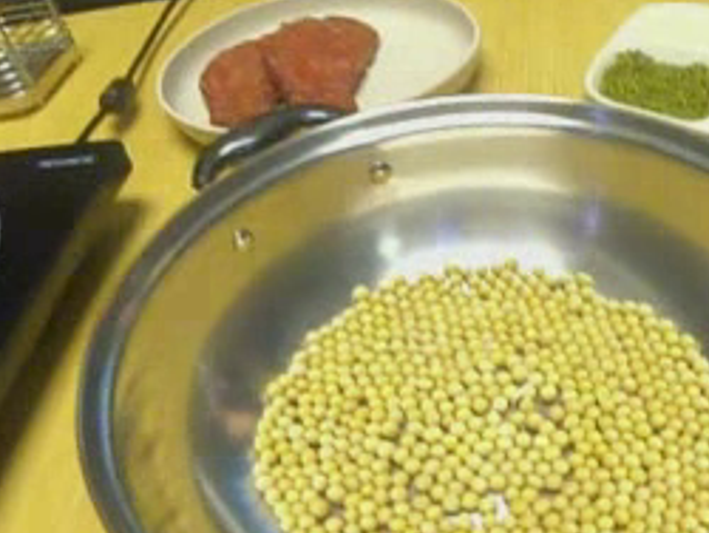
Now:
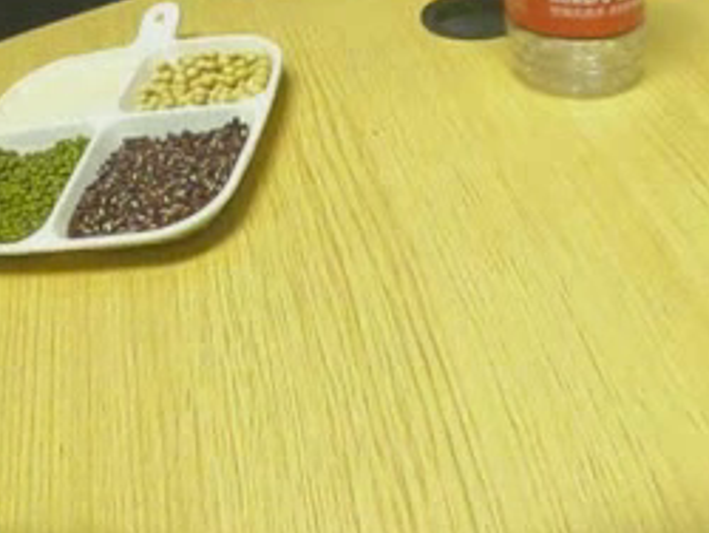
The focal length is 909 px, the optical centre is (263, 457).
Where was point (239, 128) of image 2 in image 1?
out of view
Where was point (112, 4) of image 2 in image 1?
out of view
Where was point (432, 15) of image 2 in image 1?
out of view
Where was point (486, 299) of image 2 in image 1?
out of view
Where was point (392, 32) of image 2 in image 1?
out of view
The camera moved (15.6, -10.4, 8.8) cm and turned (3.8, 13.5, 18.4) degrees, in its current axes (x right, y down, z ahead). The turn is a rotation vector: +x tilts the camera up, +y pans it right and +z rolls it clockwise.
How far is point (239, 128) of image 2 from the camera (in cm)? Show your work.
Match in image 1: out of view, so can't triangulate
Depth ≈ 37.9 cm
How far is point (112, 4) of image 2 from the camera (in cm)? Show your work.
Match in image 1: out of view, so can't triangulate
Depth ≈ 53.7 cm
